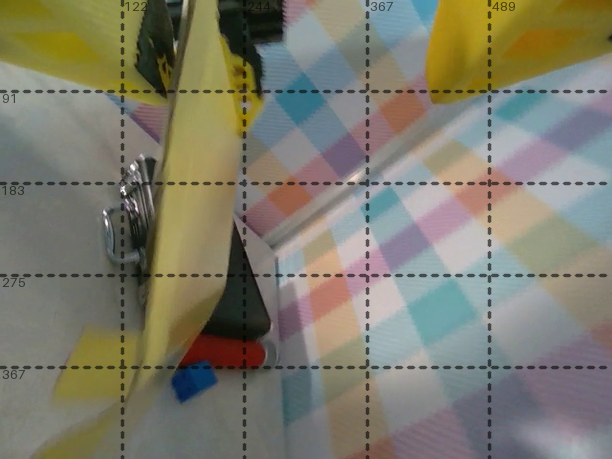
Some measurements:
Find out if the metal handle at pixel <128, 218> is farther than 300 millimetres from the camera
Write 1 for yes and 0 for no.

1

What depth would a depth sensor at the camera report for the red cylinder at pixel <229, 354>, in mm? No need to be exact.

~521 millimetres

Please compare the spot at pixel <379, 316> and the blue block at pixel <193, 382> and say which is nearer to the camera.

The blue block at pixel <193, 382>

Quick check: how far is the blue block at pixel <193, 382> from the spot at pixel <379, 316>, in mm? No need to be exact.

~315 millimetres

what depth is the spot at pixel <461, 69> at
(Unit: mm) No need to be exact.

~74 millimetres

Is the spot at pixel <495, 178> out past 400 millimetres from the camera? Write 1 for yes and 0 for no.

1

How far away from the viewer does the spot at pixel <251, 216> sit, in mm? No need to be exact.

~997 millimetres

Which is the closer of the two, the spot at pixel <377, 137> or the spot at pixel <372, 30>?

The spot at pixel <372, 30>

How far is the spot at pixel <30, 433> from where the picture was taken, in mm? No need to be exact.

~308 millimetres

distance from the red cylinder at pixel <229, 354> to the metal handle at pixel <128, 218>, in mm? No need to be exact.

~253 millimetres

